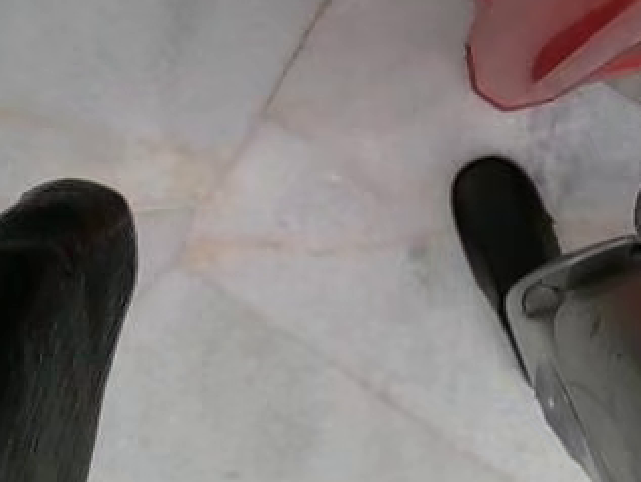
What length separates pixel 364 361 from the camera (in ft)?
2.233

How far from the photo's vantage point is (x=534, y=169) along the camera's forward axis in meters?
0.637

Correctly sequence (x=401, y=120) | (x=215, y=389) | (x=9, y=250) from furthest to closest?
(x=215, y=389), (x=401, y=120), (x=9, y=250)

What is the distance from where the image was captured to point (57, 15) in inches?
26.75

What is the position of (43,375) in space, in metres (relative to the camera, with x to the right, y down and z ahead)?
(-0.024, 0.012, 0.073)

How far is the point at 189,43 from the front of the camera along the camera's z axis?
2.181 ft

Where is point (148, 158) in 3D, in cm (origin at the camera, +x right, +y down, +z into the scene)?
(-14.4, -6.9, 68.6)

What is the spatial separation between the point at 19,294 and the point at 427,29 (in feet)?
1.958

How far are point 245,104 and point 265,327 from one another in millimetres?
185

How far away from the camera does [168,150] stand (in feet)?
2.237

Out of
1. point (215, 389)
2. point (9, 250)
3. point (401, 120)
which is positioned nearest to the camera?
point (9, 250)

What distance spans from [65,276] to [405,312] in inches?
23.62

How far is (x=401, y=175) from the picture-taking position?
25.73 inches

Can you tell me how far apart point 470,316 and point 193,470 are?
0.270 m

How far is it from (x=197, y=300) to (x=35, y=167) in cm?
18.1

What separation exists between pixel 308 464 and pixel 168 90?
332 mm

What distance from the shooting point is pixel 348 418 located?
2.263 feet

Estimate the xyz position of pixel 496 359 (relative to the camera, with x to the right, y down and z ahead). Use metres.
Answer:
(0.140, 0.094, 0.663)

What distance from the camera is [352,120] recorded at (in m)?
0.653

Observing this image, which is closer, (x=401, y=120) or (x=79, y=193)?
(x=79, y=193)

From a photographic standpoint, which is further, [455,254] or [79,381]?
[455,254]

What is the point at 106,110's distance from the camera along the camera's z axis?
2.249 feet
